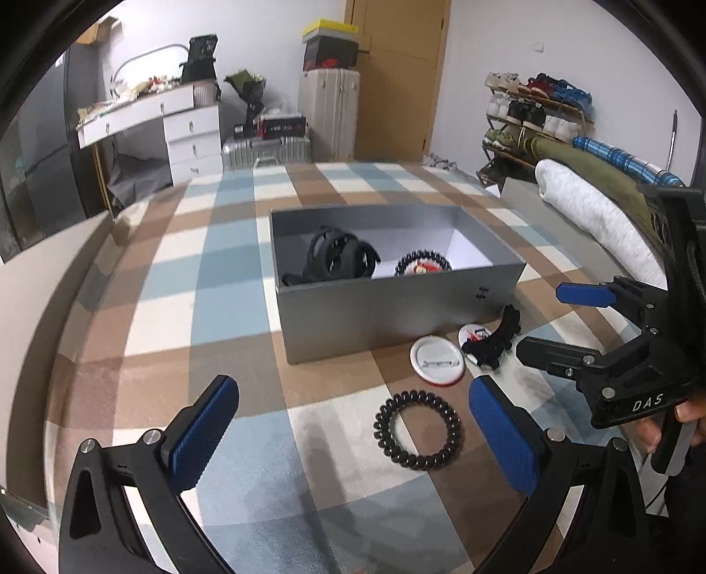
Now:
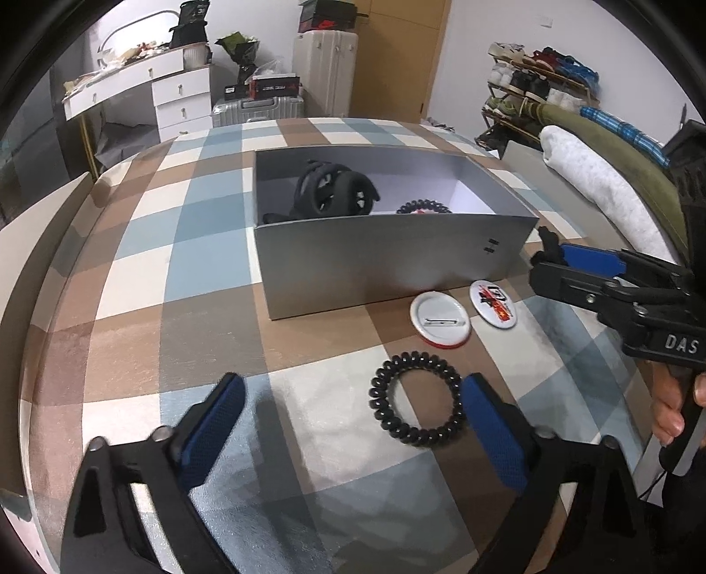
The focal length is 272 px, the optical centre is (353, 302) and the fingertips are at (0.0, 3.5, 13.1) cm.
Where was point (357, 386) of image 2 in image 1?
[364, 419]
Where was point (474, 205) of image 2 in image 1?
[468, 253]
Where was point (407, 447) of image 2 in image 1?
[406, 471]
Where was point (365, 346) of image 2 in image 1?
[370, 386]
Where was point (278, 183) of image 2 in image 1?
[292, 240]
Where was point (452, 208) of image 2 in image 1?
[448, 257]
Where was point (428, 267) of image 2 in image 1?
[426, 316]
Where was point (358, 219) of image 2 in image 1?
[363, 282]
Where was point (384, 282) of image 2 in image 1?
[387, 331]
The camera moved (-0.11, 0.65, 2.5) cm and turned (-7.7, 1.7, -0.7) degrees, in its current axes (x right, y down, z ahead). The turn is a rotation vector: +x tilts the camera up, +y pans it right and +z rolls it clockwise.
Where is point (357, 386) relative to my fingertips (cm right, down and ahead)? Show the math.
Same point in image 1: (364, 419)
Lens distortion: small
With the camera's turn undone = (364, 419) rotated by (7.7, -1.7, 0.7) degrees = (354, 378)
Shift in y = 378 - 386 = -8 px, too small to triangulate
Depth: about 13.2 cm
Right of the camera = (x - centre x) * depth / focal length = (357 - 353) * 13.2 / 272 = 0.2 cm
Down from the camera = (y - centre y) * depth / focal length = (386 - 302) * 13.2 / 272 = 4.1 cm
Offset = (right, down, depth) - fingertips = (0.2, 4.1, 13.2) - (0.0, 3.5, 13.1) = (0.2, 0.6, 0.1) cm
Between the fingers? yes
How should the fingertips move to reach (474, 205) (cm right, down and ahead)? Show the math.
Same point in image 1: (468, 253)
Lens distortion: too large to triangulate
Depth: about 21.2 cm
Right of the camera: about 10.6 cm
Down from the camera: about -8.4 cm
Offset = (right, down, depth) - fingertips = (10.6, -8.4, 21.2) - (0.0, 3.5, 13.1) = (10.6, -11.9, 8.1) cm
Between the fingers? no
